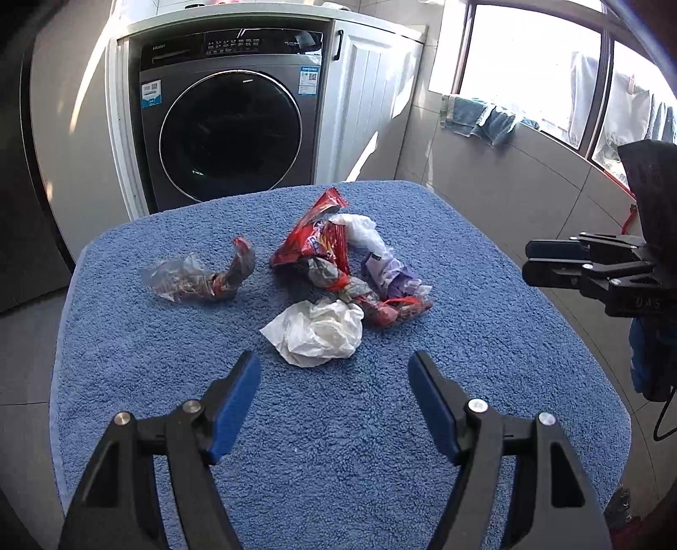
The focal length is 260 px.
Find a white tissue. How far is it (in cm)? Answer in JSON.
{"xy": [309, 335], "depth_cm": 18.2}
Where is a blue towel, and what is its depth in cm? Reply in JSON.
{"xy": [334, 461], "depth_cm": 13.9}
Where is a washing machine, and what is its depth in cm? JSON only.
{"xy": [229, 100], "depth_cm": 59.7}
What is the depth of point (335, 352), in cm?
18.4
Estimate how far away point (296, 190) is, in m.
0.38
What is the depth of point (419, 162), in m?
0.98
